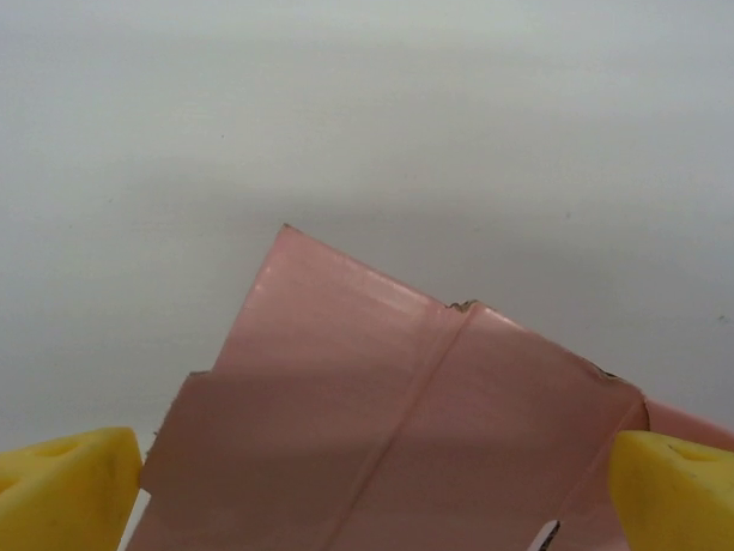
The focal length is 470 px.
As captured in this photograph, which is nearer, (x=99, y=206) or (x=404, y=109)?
(x=99, y=206)

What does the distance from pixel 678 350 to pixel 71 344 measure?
0.28m

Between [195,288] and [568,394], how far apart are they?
0.548 ft

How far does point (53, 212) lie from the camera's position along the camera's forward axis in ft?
0.71

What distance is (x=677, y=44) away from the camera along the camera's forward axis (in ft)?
1.04

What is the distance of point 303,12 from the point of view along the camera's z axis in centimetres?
28.3

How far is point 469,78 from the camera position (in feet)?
0.92

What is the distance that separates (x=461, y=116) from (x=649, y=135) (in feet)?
0.39

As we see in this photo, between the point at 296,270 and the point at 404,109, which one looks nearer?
the point at 296,270

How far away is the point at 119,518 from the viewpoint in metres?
0.09

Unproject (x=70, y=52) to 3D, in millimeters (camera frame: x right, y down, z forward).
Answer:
(-160, -120, 250)

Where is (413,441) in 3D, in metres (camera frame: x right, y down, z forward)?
(0.010, 0.034, 0.097)

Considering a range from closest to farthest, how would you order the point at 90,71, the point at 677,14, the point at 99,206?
the point at 99,206 → the point at 90,71 → the point at 677,14

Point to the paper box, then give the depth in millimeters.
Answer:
[393,436], 97 millimeters

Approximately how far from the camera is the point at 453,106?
0.27 m

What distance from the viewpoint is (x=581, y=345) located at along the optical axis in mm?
228

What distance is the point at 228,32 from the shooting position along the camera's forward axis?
0.884 feet

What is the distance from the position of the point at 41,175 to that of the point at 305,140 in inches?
5.06
